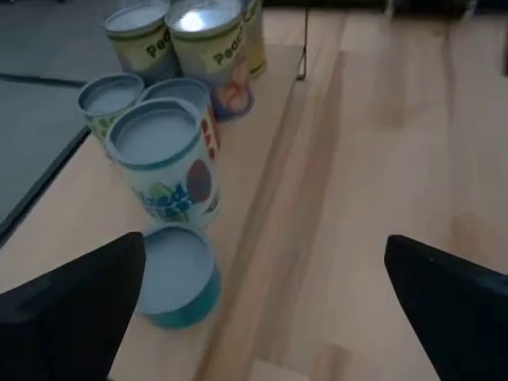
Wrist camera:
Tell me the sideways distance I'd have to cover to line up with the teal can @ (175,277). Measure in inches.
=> 2.1 inches left
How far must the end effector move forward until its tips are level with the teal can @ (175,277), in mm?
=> 86 millimeters
